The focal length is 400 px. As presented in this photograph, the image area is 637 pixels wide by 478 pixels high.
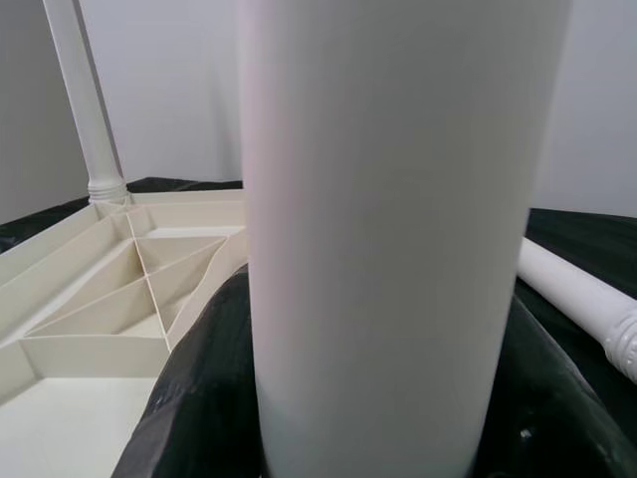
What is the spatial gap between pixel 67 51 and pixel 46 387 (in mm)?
444

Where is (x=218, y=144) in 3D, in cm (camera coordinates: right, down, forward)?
(-18.2, -16.4, 72.7)

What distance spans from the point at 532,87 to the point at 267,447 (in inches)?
2.42

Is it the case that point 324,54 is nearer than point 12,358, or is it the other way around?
point 324,54

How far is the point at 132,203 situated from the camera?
23.19 inches

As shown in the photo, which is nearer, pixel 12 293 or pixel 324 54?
pixel 324 54

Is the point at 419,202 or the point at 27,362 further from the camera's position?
the point at 27,362

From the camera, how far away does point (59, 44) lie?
0.503 meters

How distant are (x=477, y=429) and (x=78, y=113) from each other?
625mm

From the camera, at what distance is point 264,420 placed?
0.198ft

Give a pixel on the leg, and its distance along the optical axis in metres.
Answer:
(387, 230), 0.053 metres

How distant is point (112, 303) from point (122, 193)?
313mm

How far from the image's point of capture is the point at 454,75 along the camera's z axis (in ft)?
0.152

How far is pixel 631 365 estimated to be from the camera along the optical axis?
216mm

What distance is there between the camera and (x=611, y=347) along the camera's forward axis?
230mm

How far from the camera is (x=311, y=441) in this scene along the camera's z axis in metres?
0.056

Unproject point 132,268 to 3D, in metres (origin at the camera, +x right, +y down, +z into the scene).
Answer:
(-0.187, 0.033, 0.402)

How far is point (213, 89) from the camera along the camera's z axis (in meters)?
0.696
